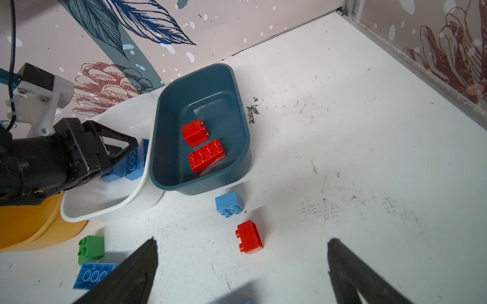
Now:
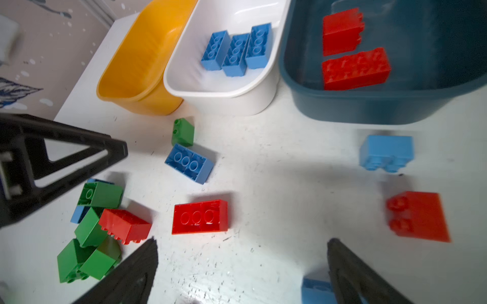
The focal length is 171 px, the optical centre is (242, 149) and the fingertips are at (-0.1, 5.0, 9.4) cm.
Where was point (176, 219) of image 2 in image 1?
out of view
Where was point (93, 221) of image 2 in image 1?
out of view
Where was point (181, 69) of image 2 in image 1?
[80, 193]
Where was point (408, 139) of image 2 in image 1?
[233, 192]
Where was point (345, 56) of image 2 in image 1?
[200, 148]
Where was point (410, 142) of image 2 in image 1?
[235, 194]
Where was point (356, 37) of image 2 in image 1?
[205, 133]
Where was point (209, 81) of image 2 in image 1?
[113, 189]
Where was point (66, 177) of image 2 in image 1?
out of view
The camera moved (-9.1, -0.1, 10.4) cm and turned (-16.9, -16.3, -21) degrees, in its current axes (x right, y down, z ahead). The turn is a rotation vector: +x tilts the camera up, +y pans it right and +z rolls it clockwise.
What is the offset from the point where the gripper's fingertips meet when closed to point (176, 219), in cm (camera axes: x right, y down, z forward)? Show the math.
Match in image 1: out of view, so can't triangulate
Depth by eye ≈ 20.6 cm
Right of the camera ≈ -8.0 cm
Down from the camera ≈ 8.0 cm
Offset = (right, down, depth) - fingertips = (-8.0, 8.0, 20.6) - (-0.1, 5.0, 9.4) = (-7.9, 3.0, 11.2) cm
Would closing now pinch that exact spot? no
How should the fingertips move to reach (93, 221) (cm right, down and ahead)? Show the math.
Match in image 1: out of view, so can't triangulate
Depth by eye ≈ 24.1 cm
Right of the camera ≈ -21.1 cm
Down from the camera ≈ 9.6 cm
Offset = (right, down, depth) - fingertips = (-21.1, 9.6, 24.1) - (-0.1, 5.0, 9.4) = (-21.0, 4.6, 14.7) cm
Would closing now pinch that exact spot? no
